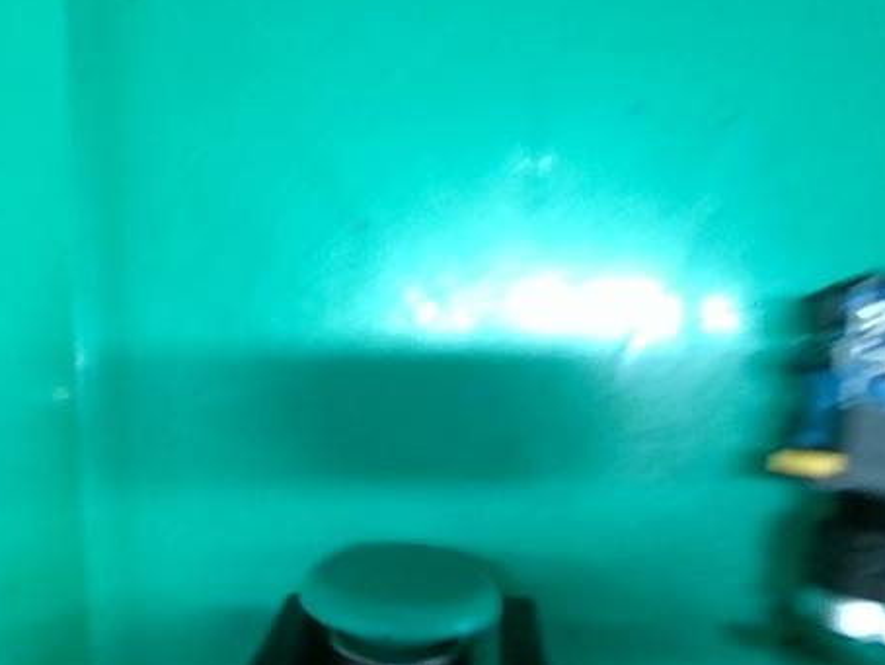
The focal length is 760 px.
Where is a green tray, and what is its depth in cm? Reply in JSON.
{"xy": [351, 219], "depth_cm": 17.0}
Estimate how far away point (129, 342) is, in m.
0.173
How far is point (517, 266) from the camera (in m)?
0.168
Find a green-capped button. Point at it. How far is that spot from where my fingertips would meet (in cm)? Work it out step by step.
Where the fingertips would meet: pixel (413, 642), depth ~ 16.4 cm
Green-capped button: pixel (383, 593), depth ~ 13.9 cm
Forward = object depth - fingertip depth = 13.9 - 16.4 = -2.5 cm
Right of the fingertips ~ -0.4 cm
Down from the fingertips ~ -1.8 cm
Distance = sqrt(forward**2 + right**2 + down**2) = sqrt((-2.5)**2 + (-0.4)**2 + (-1.8)**2) = 3.1 cm
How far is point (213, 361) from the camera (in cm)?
17.2
